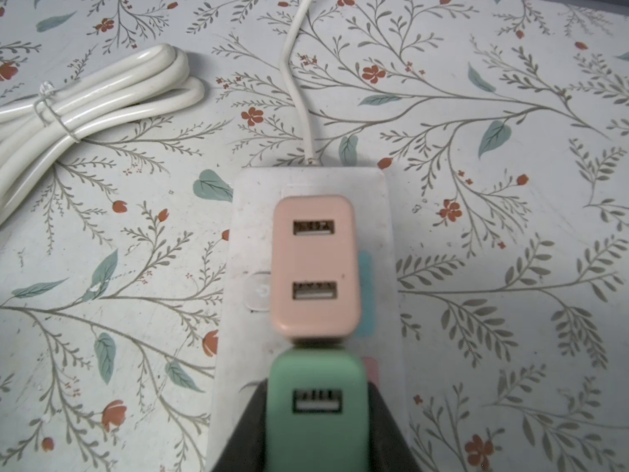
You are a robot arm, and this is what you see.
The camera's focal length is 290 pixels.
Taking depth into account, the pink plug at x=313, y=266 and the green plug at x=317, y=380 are 0.03 m apart.
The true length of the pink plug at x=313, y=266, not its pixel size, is 0.04 m.
